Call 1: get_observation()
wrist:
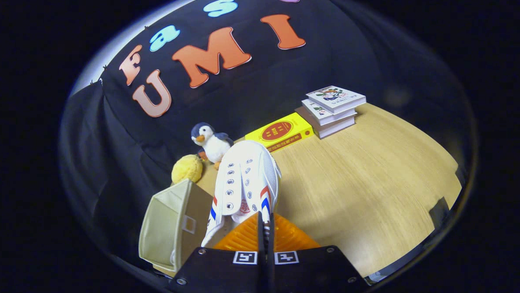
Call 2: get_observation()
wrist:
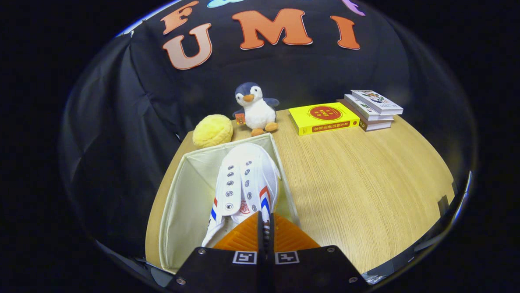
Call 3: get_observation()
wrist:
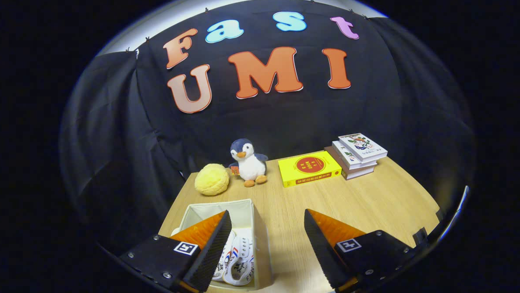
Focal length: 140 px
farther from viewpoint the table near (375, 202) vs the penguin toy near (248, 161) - the penguin toy
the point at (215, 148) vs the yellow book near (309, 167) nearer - the yellow book near (309, 167)
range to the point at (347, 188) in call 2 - 293 mm
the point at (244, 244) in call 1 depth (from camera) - 80 mm
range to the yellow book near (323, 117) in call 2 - 501 mm
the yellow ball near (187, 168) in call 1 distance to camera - 564 mm
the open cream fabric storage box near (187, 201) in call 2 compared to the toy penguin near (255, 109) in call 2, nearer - the open cream fabric storage box
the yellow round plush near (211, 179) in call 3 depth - 572 mm
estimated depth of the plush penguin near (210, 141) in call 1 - 575 mm
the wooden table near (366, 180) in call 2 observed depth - 293 mm
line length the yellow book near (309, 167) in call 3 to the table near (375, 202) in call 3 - 332 mm
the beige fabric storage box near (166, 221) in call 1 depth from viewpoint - 317 mm
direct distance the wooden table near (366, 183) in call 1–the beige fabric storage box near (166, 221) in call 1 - 571 mm
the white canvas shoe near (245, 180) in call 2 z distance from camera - 167 mm
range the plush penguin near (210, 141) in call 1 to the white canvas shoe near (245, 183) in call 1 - 459 mm
